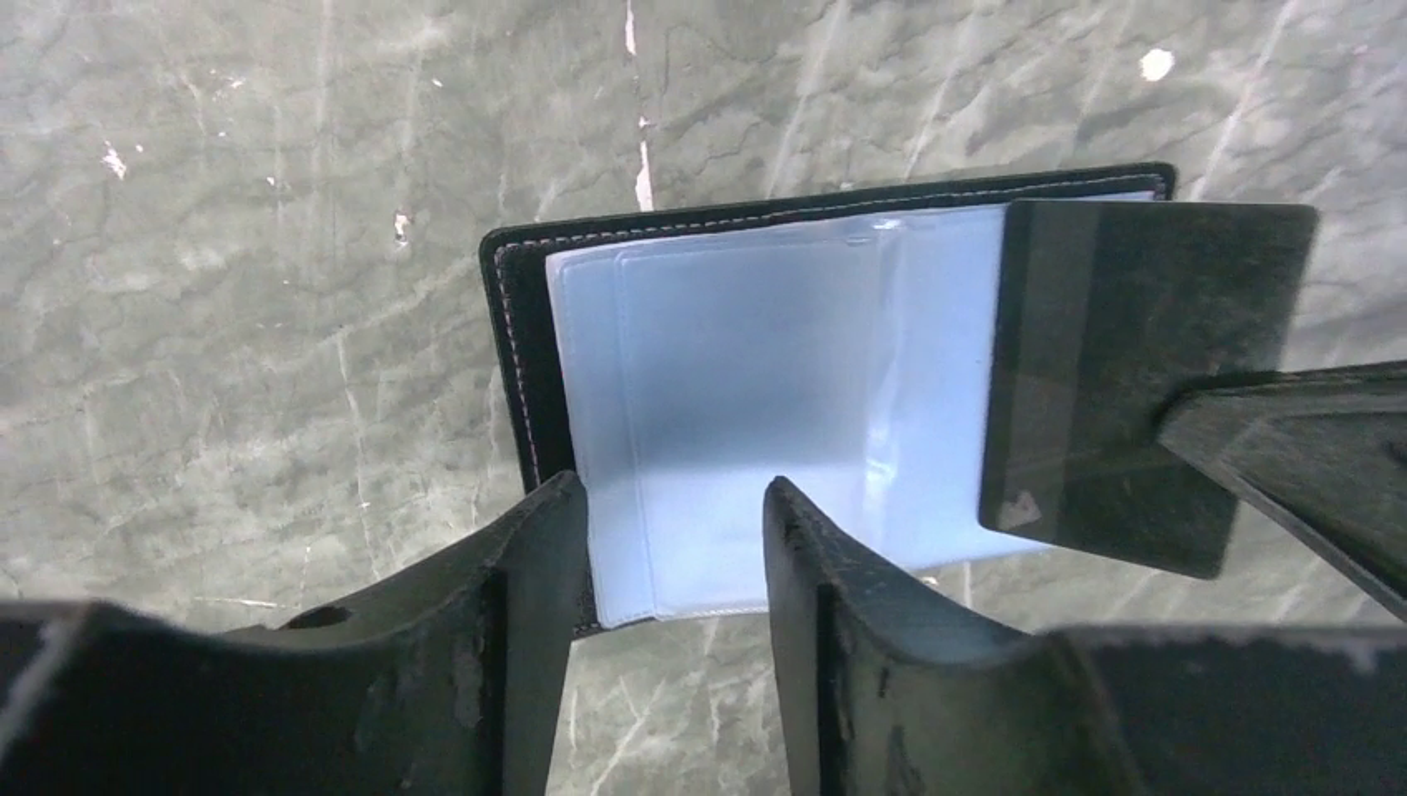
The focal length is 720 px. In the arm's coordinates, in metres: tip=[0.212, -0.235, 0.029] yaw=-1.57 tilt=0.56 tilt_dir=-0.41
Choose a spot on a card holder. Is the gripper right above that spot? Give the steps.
Card holder: at (881, 219)
Spot straight below the gripper: (657, 451)
Error right in the picture: about 0.050 m
Error up in the picture: about 0.052 m
Picture right, in the arm's axes = (cos(yaw), sin(yaw)) = (cos(-1.57), sin(-1.57)) = (0.001, -1.000)
Picture up, in the arm's axes = (-sin(yaw), cos(yaw)) = (1.000, 0.001)
Move = error right * picture right + error up * picture up = 0.050 * (0.001, -1.000) + 0.052 * (1.000, 0.001) = (0.052, -0.050) m
New position = tip + move = (0.212, -0.235) + (0.052, -0.050) = (0.264, -0.285) m
Distance to move = sqrt(0.052^2 + (-0.050)^2) = 0.072 m
Lined up (within 0.02 m)? 0.072 >= 0.02, so no
